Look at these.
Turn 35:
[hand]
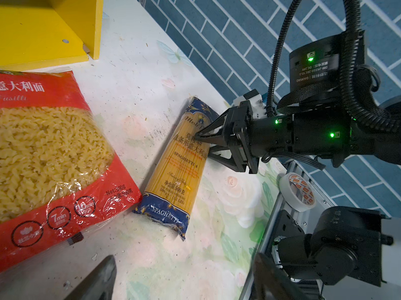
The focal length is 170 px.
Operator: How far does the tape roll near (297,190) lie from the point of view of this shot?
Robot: 44.4 cm.
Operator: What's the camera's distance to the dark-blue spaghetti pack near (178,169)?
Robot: 26.1 cm.
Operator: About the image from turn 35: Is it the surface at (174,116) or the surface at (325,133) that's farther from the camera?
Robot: The surface at (174,116).
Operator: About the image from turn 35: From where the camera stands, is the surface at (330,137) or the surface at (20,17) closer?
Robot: The surface at (330,137).
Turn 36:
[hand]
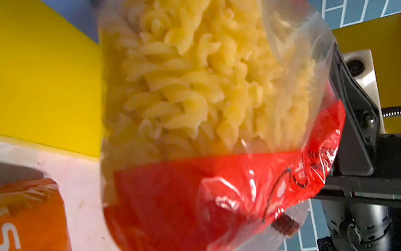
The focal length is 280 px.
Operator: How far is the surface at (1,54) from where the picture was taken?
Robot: 21.5 cm.
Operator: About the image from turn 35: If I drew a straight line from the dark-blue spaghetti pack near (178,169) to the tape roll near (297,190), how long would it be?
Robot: 33.8 cm.
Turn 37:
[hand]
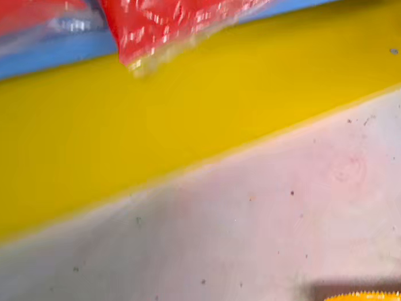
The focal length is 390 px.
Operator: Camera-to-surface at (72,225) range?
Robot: 30.5 cm.
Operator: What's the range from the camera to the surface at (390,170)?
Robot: 31.9 cm.
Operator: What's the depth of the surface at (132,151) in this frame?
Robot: 32.2 cm.
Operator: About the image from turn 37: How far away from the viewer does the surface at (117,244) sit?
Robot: 29.7 cm.
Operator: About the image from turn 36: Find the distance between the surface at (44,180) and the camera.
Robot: 23.1 cm.
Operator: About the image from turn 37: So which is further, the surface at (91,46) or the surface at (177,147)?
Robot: The surface at (177,147).
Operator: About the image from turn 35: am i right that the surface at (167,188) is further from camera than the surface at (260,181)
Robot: No.
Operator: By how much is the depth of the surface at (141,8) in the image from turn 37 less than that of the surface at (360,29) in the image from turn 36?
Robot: 26.7 cm.
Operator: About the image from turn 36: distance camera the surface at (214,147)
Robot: 7.4 cm.
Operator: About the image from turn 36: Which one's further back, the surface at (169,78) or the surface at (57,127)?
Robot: The surface at (57,127).
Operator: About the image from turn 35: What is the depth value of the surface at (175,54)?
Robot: 51.1 cm.
